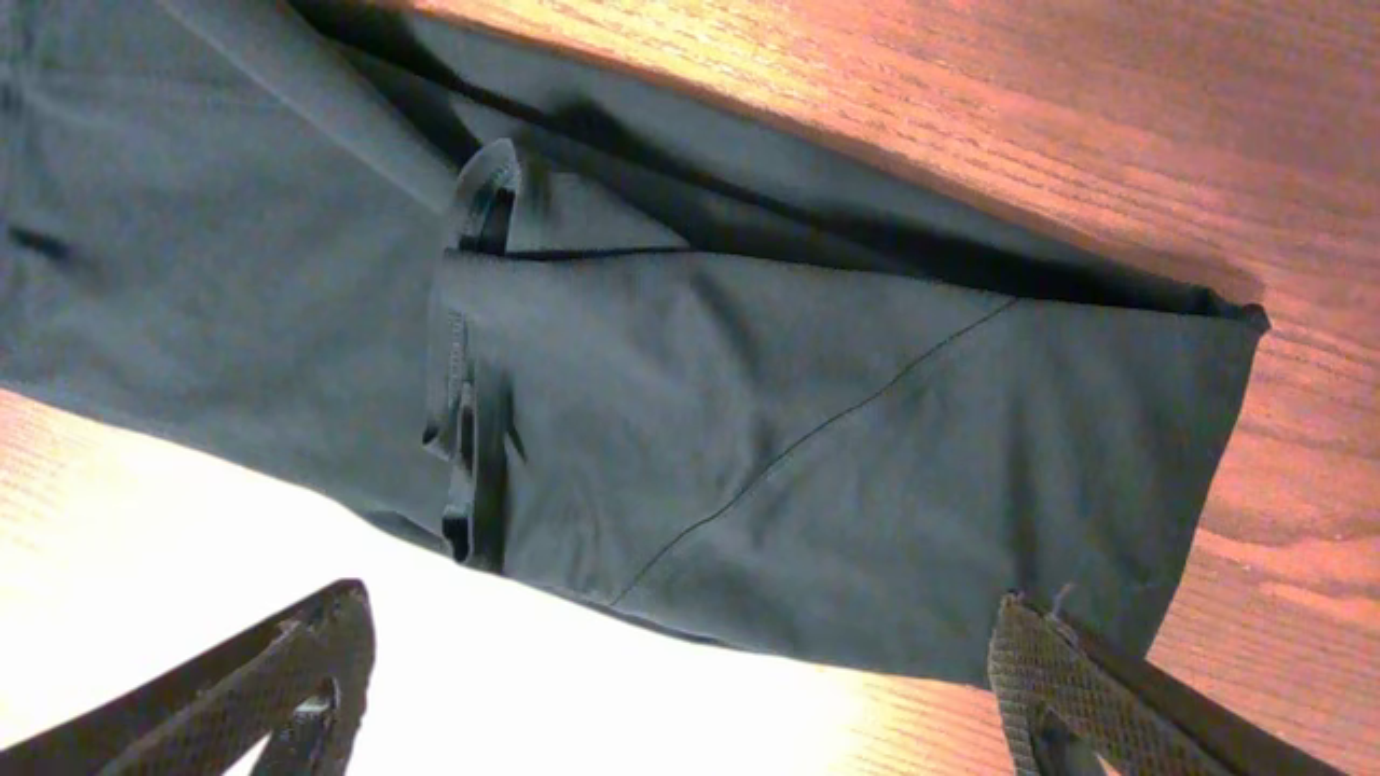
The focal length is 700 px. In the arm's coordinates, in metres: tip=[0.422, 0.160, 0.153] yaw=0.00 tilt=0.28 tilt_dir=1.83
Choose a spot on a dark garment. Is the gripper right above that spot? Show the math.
Dark garment: at (755, 399)
Where the gripper would land: (716, 422)
Gap right in the picture ≈ 0.012 m
Gap up in the picture ≈ 0.008 m
Picture right, in the arm's axes = (cos(yaw), sin(yaw)) = (cos(0.00), sin(0.00)) = (1.000, 0.000)
Picture up, in the arm's axes = (-sin(yaw), cos(yaw)) = (0.000, 1.000)
Move = gap right · picture right + gap up · picture up = 0.012 · (1.000, 0.000) + 0.008 · (0.000, 1.000) = (0.012, 0.008) m
Goal = tip + move = (0.422, 0.160) + (0.012, 0.008) = (0.434, 0.168) m
Distance to move = √(0.012² + 0.008²) = 0.014 m
Lined up (within 0.02 m)? 0.014 < 0.02, so yes
